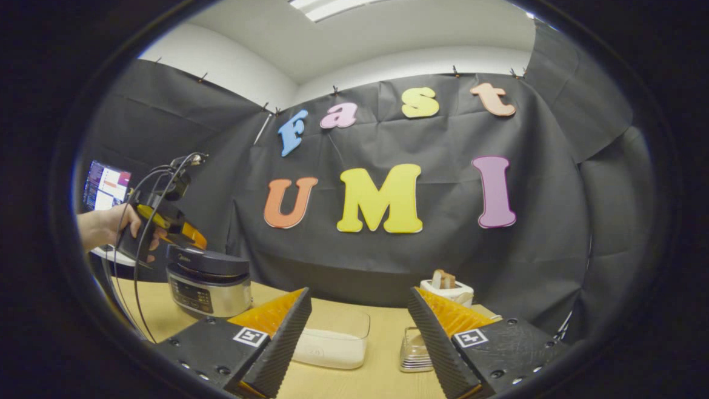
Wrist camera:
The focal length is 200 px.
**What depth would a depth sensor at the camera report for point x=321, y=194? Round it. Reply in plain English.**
91 cm from the camera.

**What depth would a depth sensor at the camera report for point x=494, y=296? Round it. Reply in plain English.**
50 cm from the camera.

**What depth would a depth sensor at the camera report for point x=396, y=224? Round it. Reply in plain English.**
71 cm from the camera.

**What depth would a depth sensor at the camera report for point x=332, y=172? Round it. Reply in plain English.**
95 cm from the camera.

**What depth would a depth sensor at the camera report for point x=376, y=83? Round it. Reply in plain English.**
114 cm from the camera.

